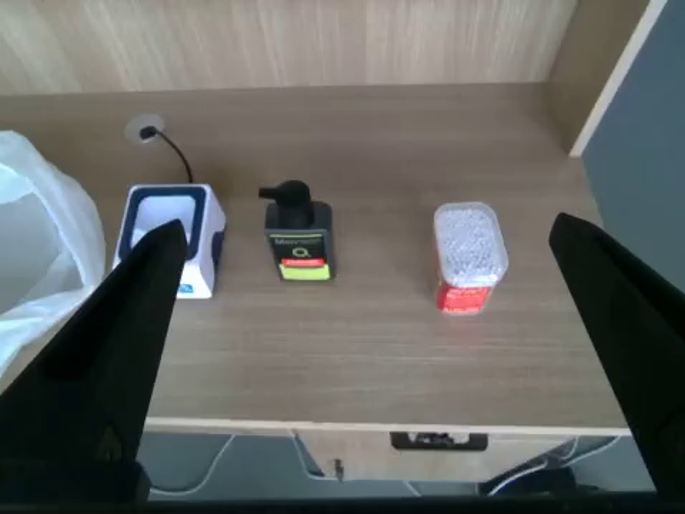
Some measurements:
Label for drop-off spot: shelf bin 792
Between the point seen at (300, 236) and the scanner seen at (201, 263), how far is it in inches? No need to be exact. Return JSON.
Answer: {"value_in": 4}
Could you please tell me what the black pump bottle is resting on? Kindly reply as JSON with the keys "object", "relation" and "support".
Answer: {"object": "black pump bottle", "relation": "on", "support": "wooden desk"}
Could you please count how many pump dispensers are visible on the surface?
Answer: There is one pump dispenser on the surface.
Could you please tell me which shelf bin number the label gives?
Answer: Shelf bin 792
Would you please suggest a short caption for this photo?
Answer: Small items on a wooden desk
